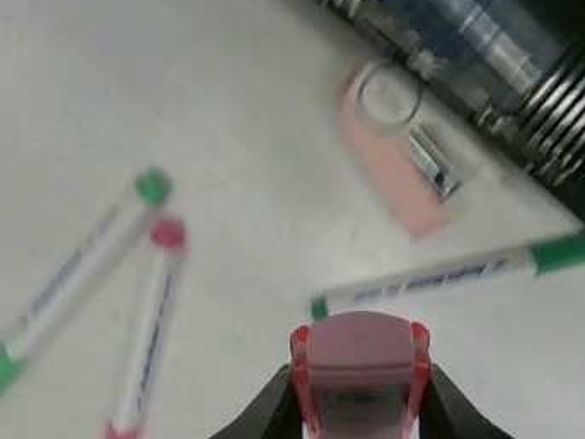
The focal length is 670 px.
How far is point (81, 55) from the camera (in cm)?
22.8
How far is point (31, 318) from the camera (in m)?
0.263
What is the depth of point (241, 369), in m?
0.285
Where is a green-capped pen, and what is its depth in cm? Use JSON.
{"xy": [466, 272], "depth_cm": 27.6}
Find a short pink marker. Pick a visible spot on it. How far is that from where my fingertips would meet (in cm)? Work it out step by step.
Where the fingertips would meet: at (362, 366), depth ≈ 14.9 cm
Short pink marker: at (357, 373), depth ≈ 11.6 cm
Ahead = object depth - fingertip depth = 11.6 - 14.9 = -3.3 cm
Right of the fingertips ≈ -0.1 cm
Down from the fingertips ≈ -0.3 cm
Total distance = sqrt(ahead^2 + right^2 + down^2) = sqrt((-3.3)^2 + (-0.1)^2 + (-0.3)^2) = 3.3 cm
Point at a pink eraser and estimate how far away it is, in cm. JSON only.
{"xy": [394, 169], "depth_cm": 23.4}
